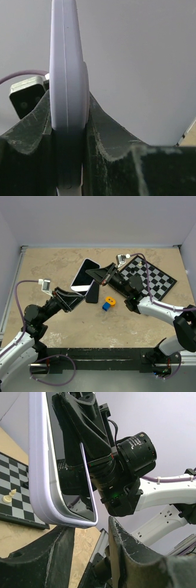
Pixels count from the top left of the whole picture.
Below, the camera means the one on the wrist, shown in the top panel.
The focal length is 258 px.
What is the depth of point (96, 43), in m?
0.69
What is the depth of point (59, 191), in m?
0.11
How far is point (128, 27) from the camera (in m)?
0.67
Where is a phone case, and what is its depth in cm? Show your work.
Location: (64, 54)
Edge pixels: (50, 100), (89, 98)
Span in the image = √((89 − 50)² + (100 − 98)²) = 39 px
True span ≈ 1.5 cm
Distance = focal length × true span ÷ span in the image = 258 × 1.5 ÷ 39 = 9.9 cm
